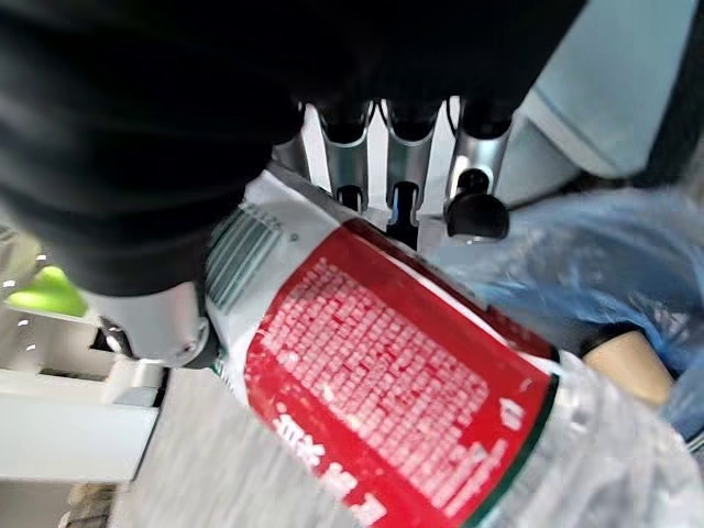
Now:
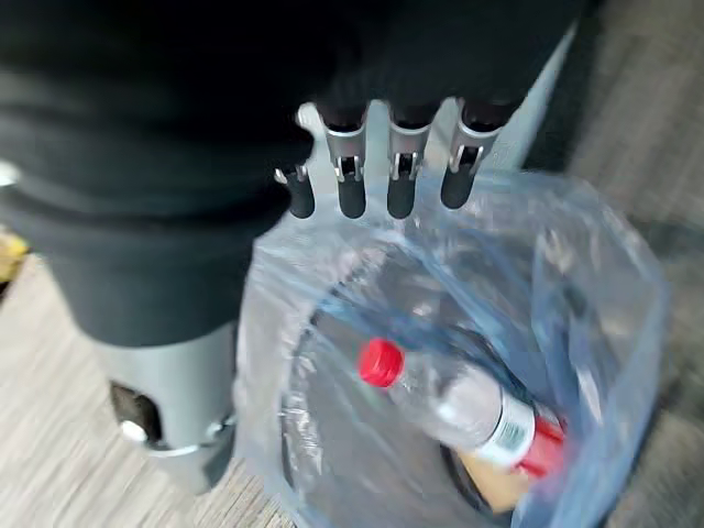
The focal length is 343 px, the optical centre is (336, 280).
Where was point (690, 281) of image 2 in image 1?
out of view
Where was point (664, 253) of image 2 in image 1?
out of view
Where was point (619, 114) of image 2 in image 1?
out of view
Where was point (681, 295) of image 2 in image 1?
out of view
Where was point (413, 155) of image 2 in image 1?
on the gripper
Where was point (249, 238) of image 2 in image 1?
on the gripper
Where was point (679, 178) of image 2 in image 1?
out of view
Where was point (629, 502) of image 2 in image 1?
out of view
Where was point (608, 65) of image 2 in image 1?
out of view
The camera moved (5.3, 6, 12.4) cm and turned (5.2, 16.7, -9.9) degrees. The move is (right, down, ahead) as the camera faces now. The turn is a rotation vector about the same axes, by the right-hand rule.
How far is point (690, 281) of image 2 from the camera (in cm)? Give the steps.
Match in image 1: out of view, so can't triangulate
Estimated depth ≈ 30.6 cm
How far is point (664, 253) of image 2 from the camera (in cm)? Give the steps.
Match in image 1: out of view, so can't triangulate
Estimated depth ≈ 32.8 cm
